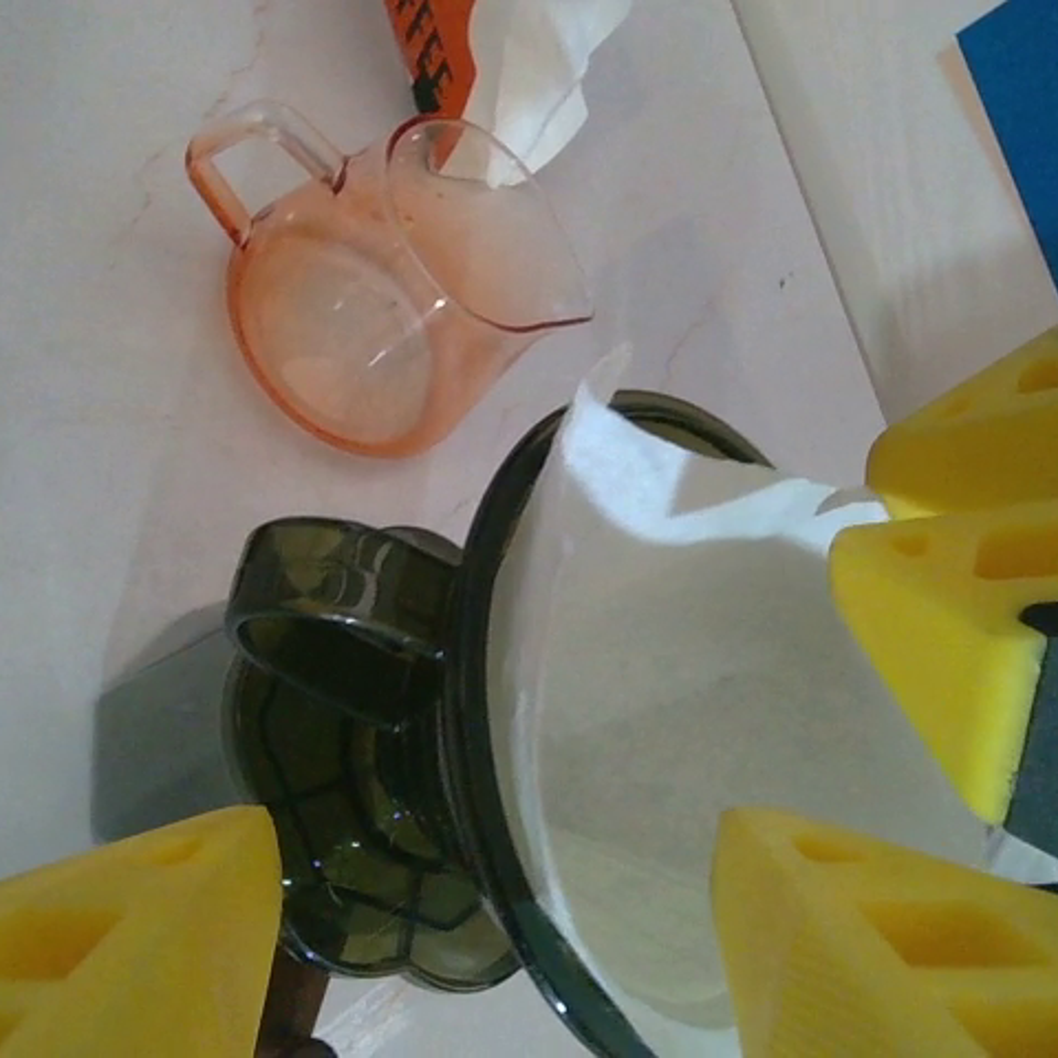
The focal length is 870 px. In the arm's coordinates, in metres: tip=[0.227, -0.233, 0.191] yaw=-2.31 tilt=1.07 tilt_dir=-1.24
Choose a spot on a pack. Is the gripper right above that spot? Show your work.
Pack: at (422, 45)
Spot straight below the gripper: (451, 854)
Error right in the image: about 0.086 m, ignoring height (the point only appears left of the landing spot because of the viewpoint)
Error up in the image: about 0.354 m
Image right, in the arm's axes = (cos(yaw), sin(yaw)) = (cos(-2.31), sin(-2.31)) = (-0.674, -0.739)
Image up, in the arm's axes = (-sin(yaw), cos(yaw)) = (0.739, -0.674)
Move = error right * image right + error up * image up = 0.086 * (-0.674, -0.739) + 0.354 * (0.739, -0.674) = (0.204, -0.302) m
Target = tip + move = (0.227, -0.233) + (0.204, -0.302) = (0.431, -0.535) m
Distance to move = sqrt(0.204^2 + (-0.302)^2) = 0.364 m
Lined up (within 0.02 m)? 0.364 >= 0.02, so no
